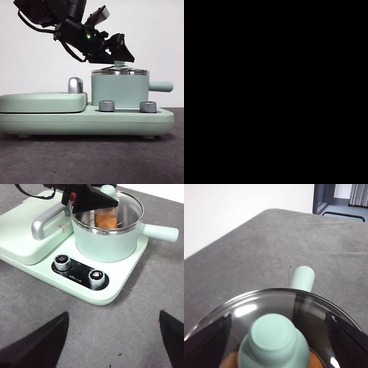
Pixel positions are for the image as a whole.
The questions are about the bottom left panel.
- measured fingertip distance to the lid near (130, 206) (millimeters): 343
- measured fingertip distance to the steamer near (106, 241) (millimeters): 243
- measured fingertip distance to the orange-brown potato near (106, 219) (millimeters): 285
